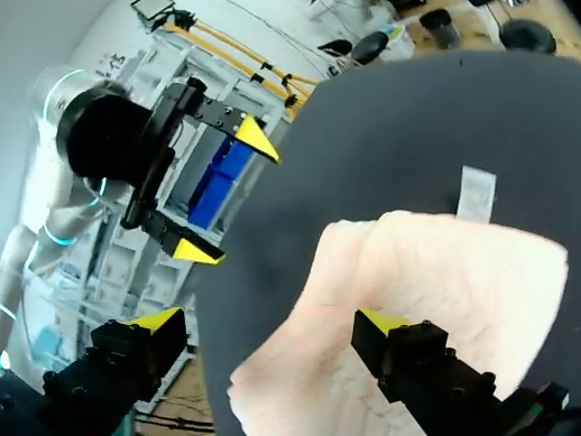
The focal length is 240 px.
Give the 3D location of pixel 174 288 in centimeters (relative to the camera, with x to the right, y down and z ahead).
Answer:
(-108.3, 65.6, 195.4)

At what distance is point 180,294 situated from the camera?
6.624 feet

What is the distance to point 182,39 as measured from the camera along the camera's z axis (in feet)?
3.882

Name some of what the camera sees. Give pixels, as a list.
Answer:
- towel (423, 304)
- label (476, 191)

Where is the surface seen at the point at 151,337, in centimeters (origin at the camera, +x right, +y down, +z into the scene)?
(-5.0, 4.3, 6.7)

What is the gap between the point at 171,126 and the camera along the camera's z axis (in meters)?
0.163

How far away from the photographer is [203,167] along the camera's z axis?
195.2cm

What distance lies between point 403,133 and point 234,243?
1.333 ft

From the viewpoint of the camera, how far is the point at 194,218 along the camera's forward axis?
1649 millimetres

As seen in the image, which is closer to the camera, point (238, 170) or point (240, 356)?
point (240, 356)

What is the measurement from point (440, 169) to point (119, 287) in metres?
2.335

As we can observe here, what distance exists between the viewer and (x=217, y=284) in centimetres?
49.9

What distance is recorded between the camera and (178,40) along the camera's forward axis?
1.180 meters

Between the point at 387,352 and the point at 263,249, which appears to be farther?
the point at 263,249

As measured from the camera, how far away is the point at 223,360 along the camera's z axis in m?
0.341

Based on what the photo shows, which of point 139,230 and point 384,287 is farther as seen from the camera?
point 139,230

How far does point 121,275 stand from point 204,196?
1.059m

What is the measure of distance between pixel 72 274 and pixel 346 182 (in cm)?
279.6
